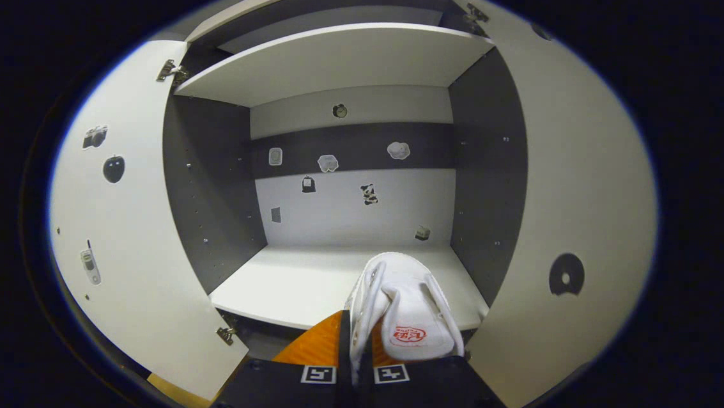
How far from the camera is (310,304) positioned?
0.287 m

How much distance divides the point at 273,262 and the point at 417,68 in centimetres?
57.0

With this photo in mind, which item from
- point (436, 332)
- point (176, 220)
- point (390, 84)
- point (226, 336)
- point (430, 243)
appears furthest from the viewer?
point (430, 243)

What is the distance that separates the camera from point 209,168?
314 millimetres

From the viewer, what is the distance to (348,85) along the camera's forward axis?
0.409m

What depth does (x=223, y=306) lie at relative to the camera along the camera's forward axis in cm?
25.8

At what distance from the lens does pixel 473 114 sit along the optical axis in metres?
0.295

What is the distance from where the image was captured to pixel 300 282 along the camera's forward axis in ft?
1.153

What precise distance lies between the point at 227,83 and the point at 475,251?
581mm

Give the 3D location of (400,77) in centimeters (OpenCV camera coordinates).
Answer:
(8.7, -31.4, 35.9)

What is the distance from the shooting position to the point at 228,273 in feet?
1.141

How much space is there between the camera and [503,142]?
0.713 ft

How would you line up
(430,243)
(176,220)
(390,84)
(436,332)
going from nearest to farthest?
(436,332), (176,220), (390,84), (430,243)

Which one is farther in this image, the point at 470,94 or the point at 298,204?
the point at 298,204

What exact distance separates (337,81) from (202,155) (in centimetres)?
32.7

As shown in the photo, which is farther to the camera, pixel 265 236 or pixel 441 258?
pixel 265 236

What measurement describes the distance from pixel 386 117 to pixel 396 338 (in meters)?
0.464

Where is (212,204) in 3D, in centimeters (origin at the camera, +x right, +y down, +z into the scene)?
(-29.2, -0.4, 32.4)

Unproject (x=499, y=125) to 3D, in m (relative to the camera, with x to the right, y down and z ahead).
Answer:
(0.189, -0.127, 0.216)

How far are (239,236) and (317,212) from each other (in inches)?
8.17

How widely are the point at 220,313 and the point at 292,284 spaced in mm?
175

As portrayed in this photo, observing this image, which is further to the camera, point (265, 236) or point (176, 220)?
point (265, 236)

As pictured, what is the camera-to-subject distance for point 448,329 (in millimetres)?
92
